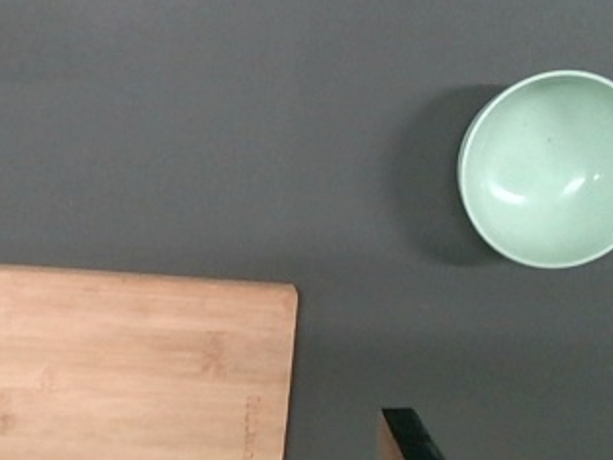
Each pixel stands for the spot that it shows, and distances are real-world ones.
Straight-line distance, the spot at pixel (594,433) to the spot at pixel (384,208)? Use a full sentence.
From the spot at pixel (594,433) to the spot at pixel (384,208) it is 24.9 cm.
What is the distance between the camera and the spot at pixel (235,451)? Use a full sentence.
Looking through the camera, the spot at pixel (235,451) is about 58.9 cm away.
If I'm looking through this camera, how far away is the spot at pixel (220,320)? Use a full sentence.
Along the camera's viewing axis, the spot at pixel (220,320) is 56.3 cm out.
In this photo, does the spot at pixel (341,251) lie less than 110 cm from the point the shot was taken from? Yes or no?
yes
